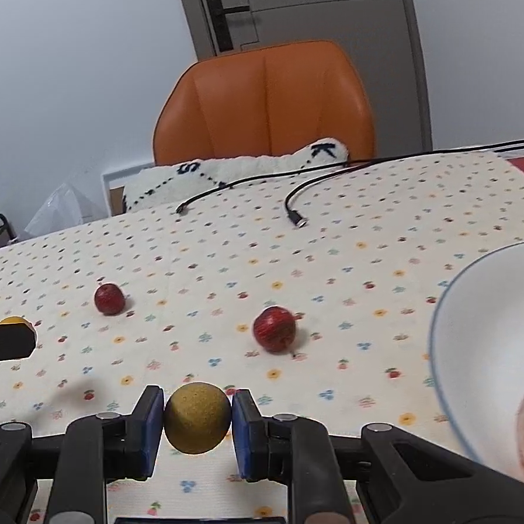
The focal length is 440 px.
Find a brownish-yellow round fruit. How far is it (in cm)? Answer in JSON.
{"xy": [195, 419], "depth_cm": 12.3}
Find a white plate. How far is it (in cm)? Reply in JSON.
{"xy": [517, 311], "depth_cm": 19.8}
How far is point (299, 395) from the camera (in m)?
0.221
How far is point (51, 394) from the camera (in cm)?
27.2
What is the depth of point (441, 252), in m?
0.295
